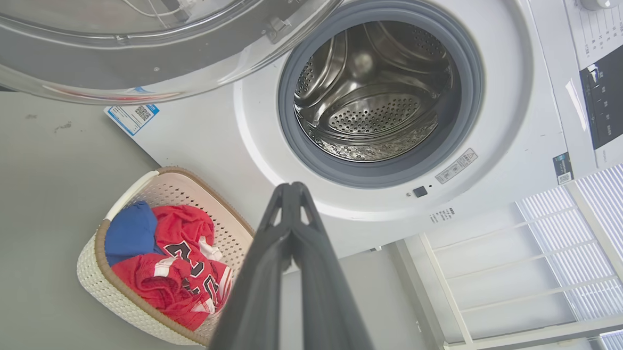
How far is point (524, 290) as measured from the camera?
1.471 meters

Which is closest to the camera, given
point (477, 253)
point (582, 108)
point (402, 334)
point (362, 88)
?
point (582, 108)

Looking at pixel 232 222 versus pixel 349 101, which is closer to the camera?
pixel 232 222

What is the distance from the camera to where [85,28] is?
0.210m

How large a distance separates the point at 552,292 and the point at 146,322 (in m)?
1.855

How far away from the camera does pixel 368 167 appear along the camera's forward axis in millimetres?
567

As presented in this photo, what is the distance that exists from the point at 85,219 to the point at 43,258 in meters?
0.086

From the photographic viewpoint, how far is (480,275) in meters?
1.628

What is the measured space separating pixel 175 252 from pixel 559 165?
71.6 centimetres

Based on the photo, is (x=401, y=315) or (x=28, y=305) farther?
(x=401, y=315)

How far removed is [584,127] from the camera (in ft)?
1.387

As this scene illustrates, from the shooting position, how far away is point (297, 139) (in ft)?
1.696

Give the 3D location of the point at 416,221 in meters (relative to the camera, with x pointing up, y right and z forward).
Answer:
(-0.101, 0.225, 0.571)

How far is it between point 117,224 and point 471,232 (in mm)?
1890

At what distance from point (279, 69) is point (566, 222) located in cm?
174.4

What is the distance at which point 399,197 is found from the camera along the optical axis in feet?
1.855

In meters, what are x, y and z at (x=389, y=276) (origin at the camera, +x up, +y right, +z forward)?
(-0.610, 0.461, 1.566)

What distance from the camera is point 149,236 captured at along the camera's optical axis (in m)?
0.451

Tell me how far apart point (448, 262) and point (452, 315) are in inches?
13.20

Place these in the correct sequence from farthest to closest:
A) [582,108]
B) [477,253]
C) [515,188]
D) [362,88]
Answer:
1. [477,253]
2. [362,88]
3. [515,188]
4. [582,108]

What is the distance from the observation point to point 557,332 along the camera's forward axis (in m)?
1.336

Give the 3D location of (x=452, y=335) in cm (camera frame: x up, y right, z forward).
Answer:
(-104.3, 90.8, 167.8)

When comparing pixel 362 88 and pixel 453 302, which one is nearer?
pixel 362 88
